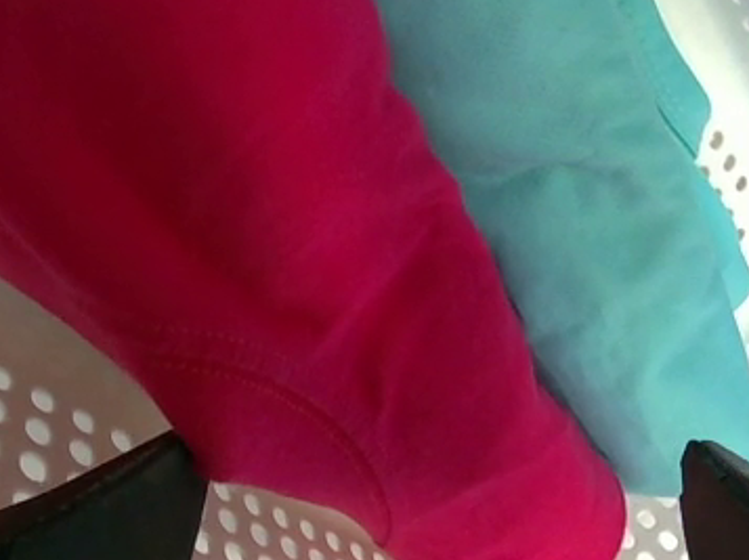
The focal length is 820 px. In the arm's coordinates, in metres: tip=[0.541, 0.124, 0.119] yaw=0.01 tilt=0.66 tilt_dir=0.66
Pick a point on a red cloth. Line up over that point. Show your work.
Red cloth: pixel (112, 55)
Going straight down, the gripper lands at: (372, 381)
Offset right in the picture ≈ -0.039 m
Offset up in the picture ≈ 0.068 m
Picture right, in the arm's axes = (cos(yaw), sin(yaw)) = (cos(0.01), sin(0.01)) = (1.000, 0.010)
Picture up, in the arm's axes = (-sin(yaw), cos(yaw)) = (-0.010, 1.000)
Move = offset right × picture right + offset up × picture up = -0.039 × (1.000, 0.010) + 0.068 × (-0.010, 1.000) = (-0.040, 0.068) m
Goal = tip + move = (0.541, 0.124) + (-0.040, 0.068) = (0.501, 0.192) m
Length of the move = √((-0.040)² + 0.068²) = 0.079 m
Lined up to begin with (within 0.02 m)? 0.079 ≥ 0.02, so no
